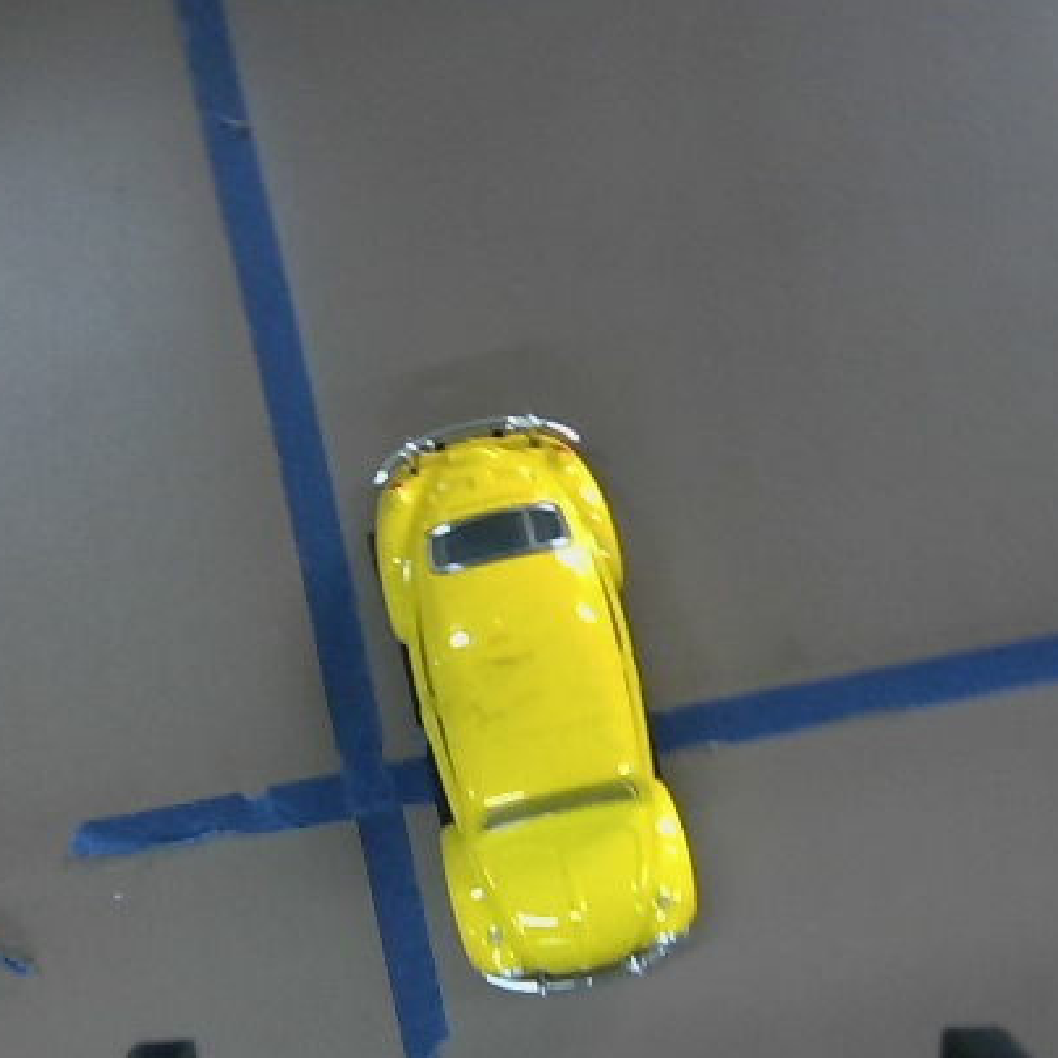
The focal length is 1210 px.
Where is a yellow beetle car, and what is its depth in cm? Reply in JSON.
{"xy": [566, 865], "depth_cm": 22.4}
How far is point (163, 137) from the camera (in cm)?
25.5
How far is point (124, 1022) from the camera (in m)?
0.258
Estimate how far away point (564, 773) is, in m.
0.222
